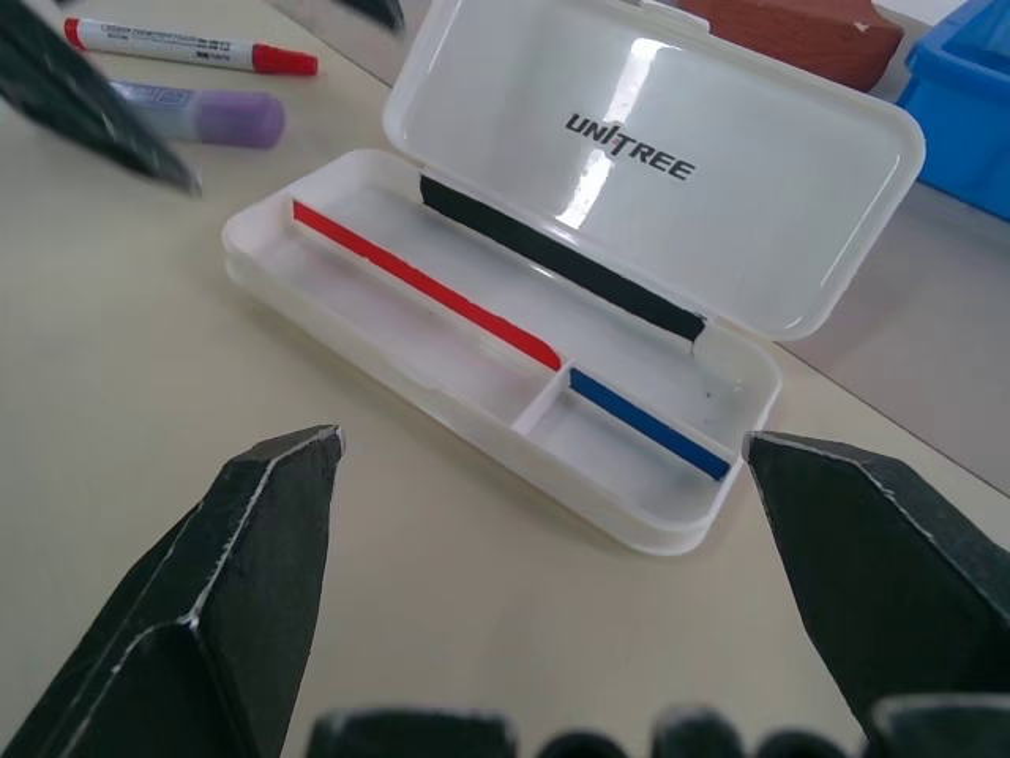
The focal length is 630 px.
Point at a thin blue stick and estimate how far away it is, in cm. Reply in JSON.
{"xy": [646, 424], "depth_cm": 20.8}
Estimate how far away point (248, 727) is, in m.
0.063
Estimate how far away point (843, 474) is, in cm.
7.5
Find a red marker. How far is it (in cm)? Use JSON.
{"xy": [188, 43], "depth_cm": 32.6}
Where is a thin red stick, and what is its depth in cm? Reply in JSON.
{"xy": [417, 285], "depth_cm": 23.7}
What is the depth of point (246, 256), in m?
0.217
